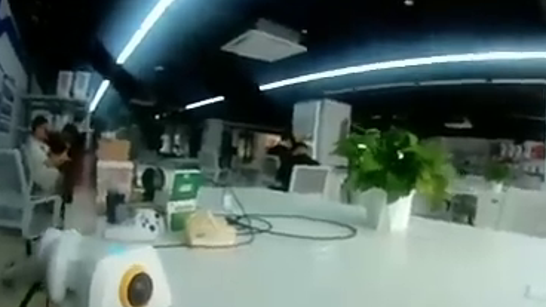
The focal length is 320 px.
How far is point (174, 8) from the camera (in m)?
2.991
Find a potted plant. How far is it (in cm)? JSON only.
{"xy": [390, 165], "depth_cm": 85.6}
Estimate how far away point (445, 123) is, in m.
5.042
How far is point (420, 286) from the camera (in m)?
0.496
